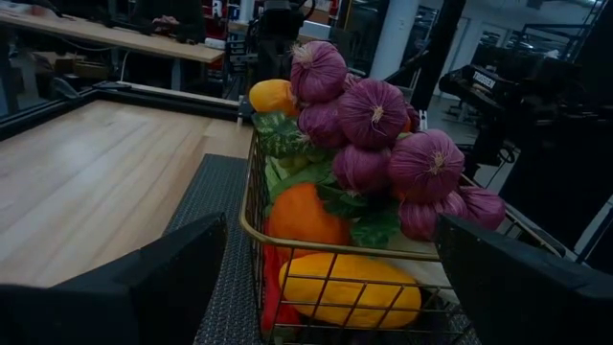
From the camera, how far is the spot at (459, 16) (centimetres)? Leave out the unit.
66.5
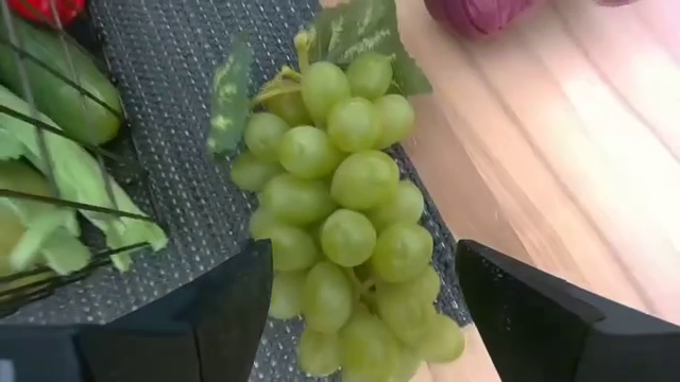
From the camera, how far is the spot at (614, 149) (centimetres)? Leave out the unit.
13.8
